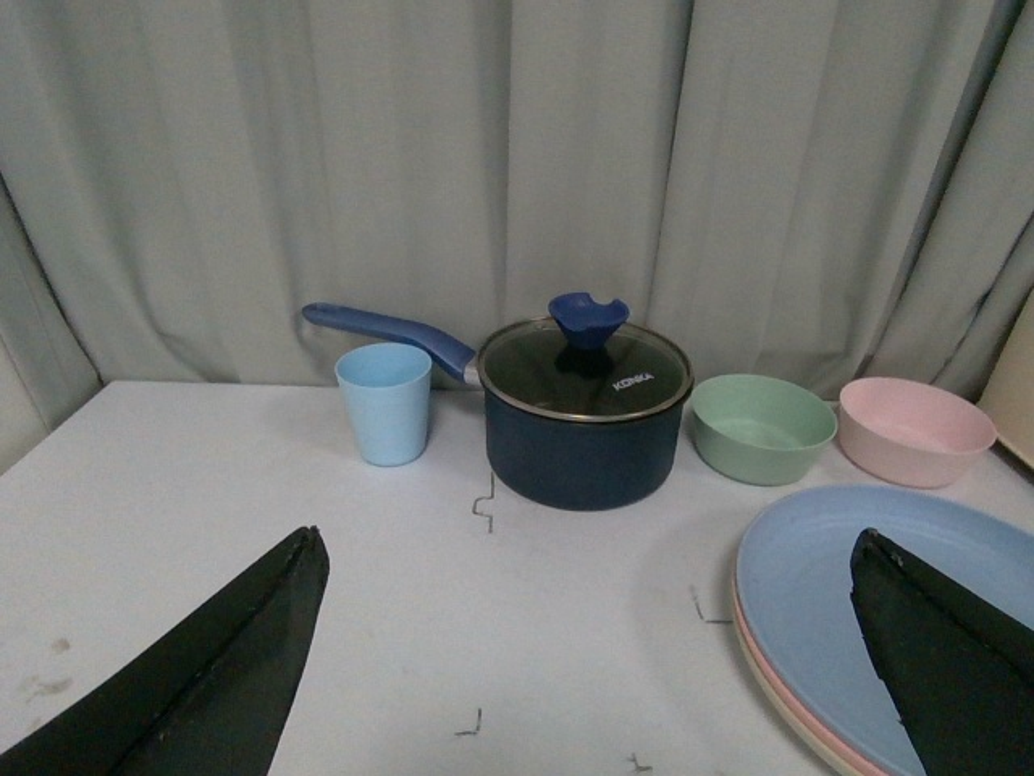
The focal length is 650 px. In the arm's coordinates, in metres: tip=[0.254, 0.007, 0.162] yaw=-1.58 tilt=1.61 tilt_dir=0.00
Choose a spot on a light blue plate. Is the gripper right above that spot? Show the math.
Light blue plate: at (795, 550)
Spot straight below the gripper: below the image
Error right in the image ≈ 0.191 m
Error up in the image ≈ 0.262 m
Image right, in the arm's axes = (cos(yaw), sin(yaw)) = (cos(-1.58), sin(-1.58)) = (-0.009, -1.000)
Image up, in the arm's axes = (-sin(yaw), cos(yaw)) = (1.000, -0.009)
Move = error right × image right + error up × image up = 0.191 × (-0.009, -1.000) + 0.262 × (1.000, -0.009) = (0.260, -0.193) m
Goal = tip + move = (0.254, 0.007) + (0.260, -0.193) = (0.514, -0.186) m
Distance to move = √(0.260² + (-0.193)²) = 0.324 m
Lined up (within 0.02 m)? 0.324 ≥ 0.02, so no
